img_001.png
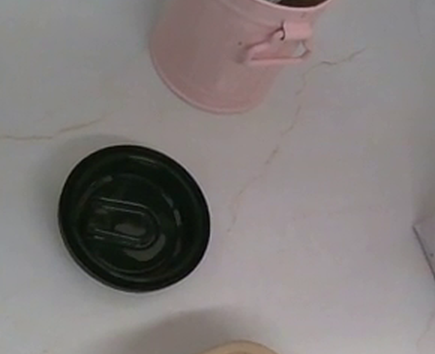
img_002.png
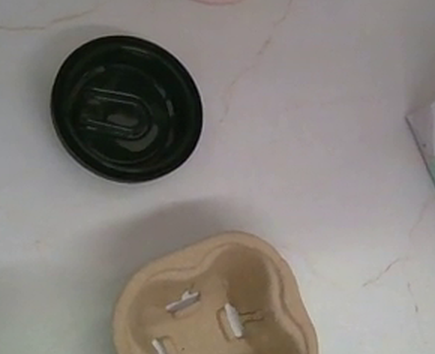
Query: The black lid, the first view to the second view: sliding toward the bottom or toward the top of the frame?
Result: Toward the top.
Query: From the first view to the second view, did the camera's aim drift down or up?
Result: Down.
